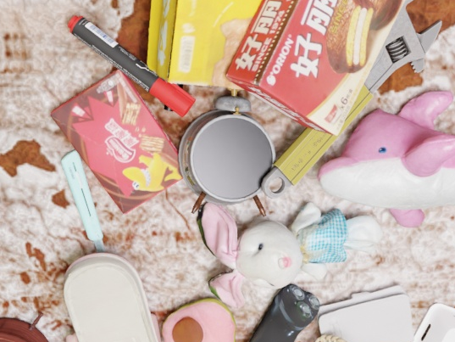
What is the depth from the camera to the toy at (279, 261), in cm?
85.9
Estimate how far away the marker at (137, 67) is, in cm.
79.2
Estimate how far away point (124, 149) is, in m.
0.82
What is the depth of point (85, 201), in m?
0.85
